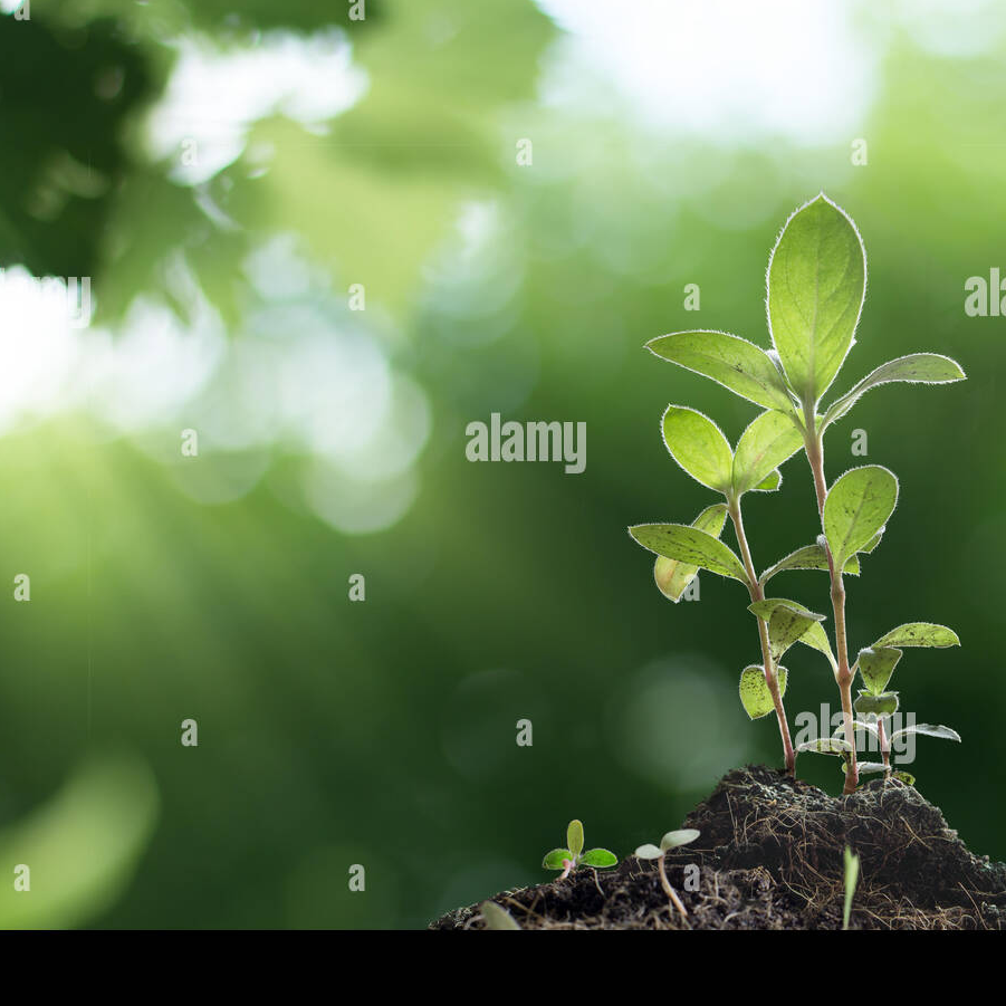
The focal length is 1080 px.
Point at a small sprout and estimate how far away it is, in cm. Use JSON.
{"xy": [889, 701], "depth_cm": 18.9}
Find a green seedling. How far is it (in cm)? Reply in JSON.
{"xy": [773, 439], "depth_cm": 19.8}
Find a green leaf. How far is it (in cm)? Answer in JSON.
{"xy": [815, 295], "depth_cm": 18.2}
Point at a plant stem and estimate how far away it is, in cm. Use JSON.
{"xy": [839, 600], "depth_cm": 18.3}
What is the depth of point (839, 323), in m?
0.182
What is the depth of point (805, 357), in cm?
18.6
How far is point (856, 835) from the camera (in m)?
0.175
